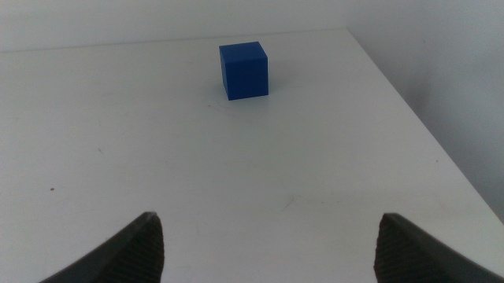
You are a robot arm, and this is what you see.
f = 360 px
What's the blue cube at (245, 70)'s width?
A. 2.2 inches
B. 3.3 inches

A. 2.2 inches

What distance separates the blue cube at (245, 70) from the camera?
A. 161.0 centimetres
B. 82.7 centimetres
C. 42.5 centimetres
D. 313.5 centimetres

C. 42.5 centimetres

